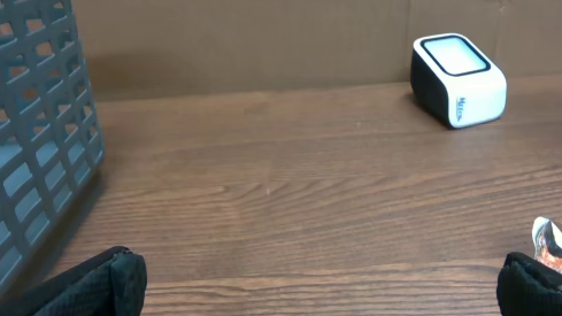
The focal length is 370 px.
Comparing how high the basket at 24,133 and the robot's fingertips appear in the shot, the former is higher.
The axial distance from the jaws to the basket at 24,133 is 16.8 centimeters.
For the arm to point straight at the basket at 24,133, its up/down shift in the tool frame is 4.3 centimeters down.
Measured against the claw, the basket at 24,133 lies left.
